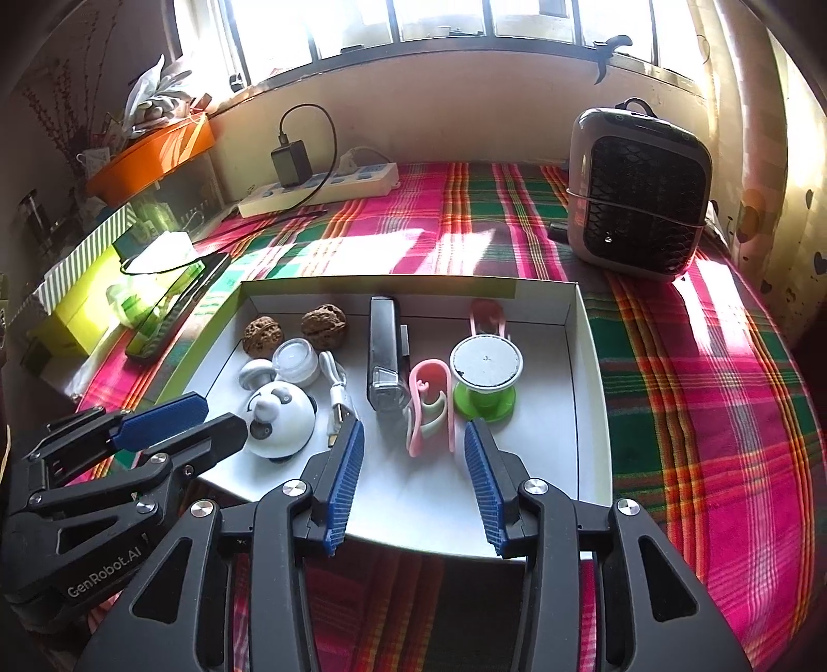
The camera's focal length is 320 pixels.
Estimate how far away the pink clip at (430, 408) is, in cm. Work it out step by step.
Physical span ≈ 2.0 cm
Edge pixels: (411, 408), (453, 408)
Span in pixels = 453 - 411 = 42 px
Depth = focal length × physical span / span in pixels = 320 × 2.0 / 42 = 15.2 cm
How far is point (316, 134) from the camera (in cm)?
43.7
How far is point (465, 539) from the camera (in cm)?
12.0
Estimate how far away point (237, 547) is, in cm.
6.3
